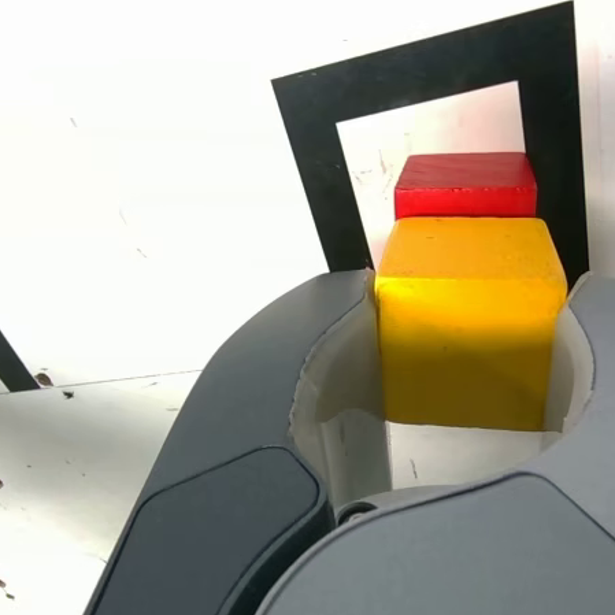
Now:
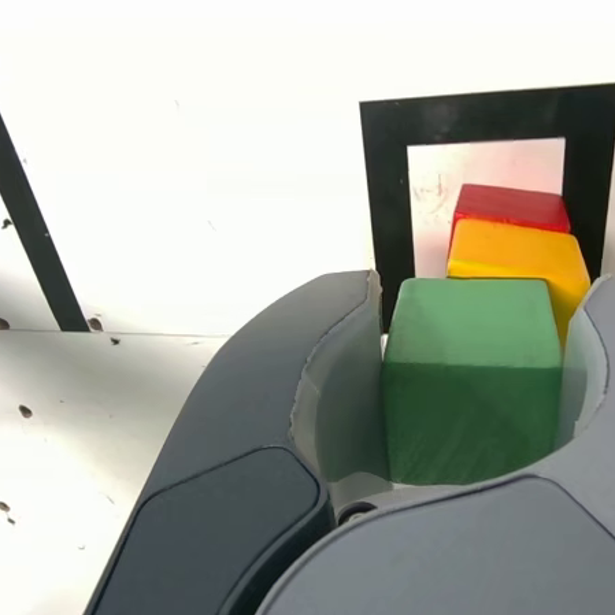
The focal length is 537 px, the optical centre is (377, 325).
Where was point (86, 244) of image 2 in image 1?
[13, 294]
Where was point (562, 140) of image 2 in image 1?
[514, 85]
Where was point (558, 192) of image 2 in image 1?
[520, 149]
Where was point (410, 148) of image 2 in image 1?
[339, 125]
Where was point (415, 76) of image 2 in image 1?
[328, 38]
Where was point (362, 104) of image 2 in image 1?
[275, 82]
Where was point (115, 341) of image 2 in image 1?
[69, 395]
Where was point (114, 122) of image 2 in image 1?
[8, 153]
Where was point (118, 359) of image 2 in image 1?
[76, 413]
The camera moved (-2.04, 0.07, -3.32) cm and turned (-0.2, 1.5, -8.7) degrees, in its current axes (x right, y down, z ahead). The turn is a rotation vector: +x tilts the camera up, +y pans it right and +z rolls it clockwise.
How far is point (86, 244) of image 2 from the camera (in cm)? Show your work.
In image 1: (13, 294)
Lens distortion: small
Corrected for the turn = (13, 294) rotated by (0.2, -1.5, 8.7) degrees = (1, 235)
Disparity in x = 1 - 86 = -85 px
Pixels from centre = 1 - 377 = -376 px
Depth = (focal length * move right - pixels from centre * move ahead) / disparity = (537 * (-2.04) - (-376) * (-3.32)) / (-85) = (-1095.48 - 1248.32) / (-85) = -2343.8 / (-85) = 27.6 cm
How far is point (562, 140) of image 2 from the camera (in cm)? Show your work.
In image 1: (514, 85)
Lens distortion: small
Corrected for the turn = (514, 85) rotated by (0.2, -1.5, 8.7) degrees = (534, 107)
Disparity in y = 107 - 140 = -33 px
Pixels from centre = 107 - 325 = -218 px
Depth = (focal length * move down - pixels from centre * move ahead) / disparity = (537 * 0.07 - (-218) * (-3.32)) / (-33) = (37.59 - 723.76) / (-33) = -686.17 / (-33) = 20.8 cm
